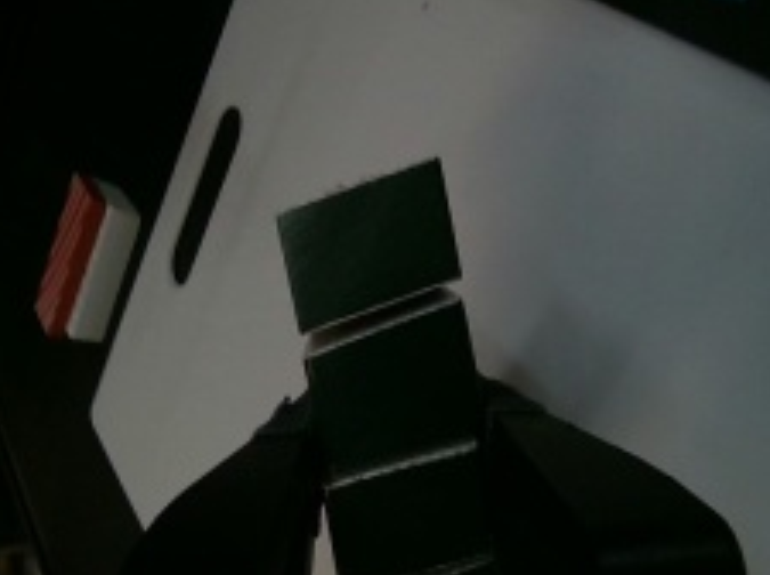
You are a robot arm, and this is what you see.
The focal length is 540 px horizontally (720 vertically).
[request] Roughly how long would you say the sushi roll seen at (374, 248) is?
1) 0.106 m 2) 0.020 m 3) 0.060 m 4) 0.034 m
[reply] 4
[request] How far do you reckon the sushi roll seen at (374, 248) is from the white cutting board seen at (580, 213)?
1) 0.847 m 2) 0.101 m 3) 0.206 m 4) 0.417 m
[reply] 2
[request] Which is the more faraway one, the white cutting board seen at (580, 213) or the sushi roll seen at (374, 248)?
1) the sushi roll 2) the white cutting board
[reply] 2
